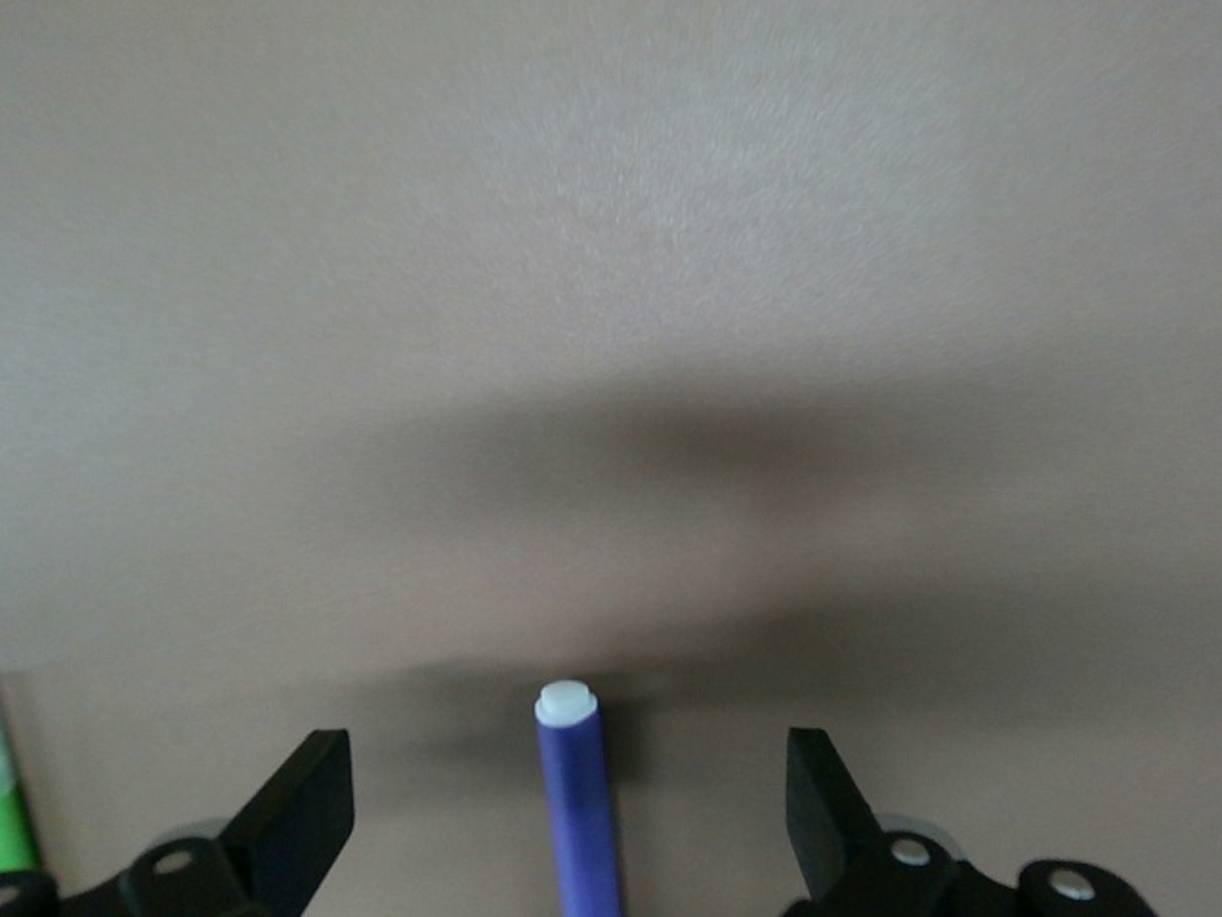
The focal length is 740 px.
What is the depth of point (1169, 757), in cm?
16.8
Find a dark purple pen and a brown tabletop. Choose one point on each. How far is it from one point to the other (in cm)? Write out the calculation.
Dark purple pen: pixel (579, 812), depth ~ 17.5 cm
Brown tabletop: pixel (631, 230), depth ~ 15.7 cm
Offset in the image plane ~ 13.3 cm
Depth offset = 17.5 - 15.7 = 1.8 cm
Total distance = sqrt(offset in the image plane**2 + depth offset**2) = sqrt(13.3**2 + 1.8**2) = 13.4 cm
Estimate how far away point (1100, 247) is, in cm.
14.6
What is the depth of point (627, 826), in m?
0.190
